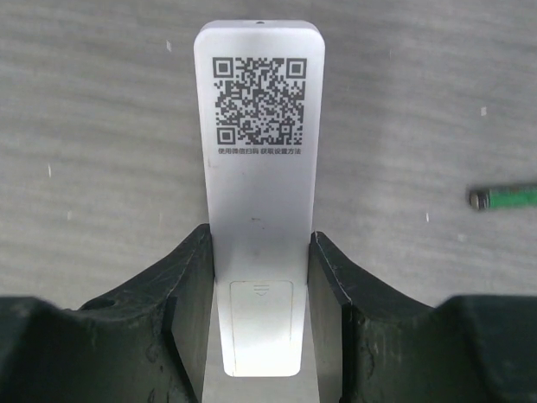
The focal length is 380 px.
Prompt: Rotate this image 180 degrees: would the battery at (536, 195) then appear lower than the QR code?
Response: no

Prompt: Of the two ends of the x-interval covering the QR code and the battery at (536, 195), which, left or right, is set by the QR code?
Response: left

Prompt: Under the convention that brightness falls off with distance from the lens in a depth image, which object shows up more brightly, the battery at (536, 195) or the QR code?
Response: the QR code

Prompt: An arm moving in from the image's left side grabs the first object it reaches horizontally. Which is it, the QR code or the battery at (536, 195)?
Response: the QR code

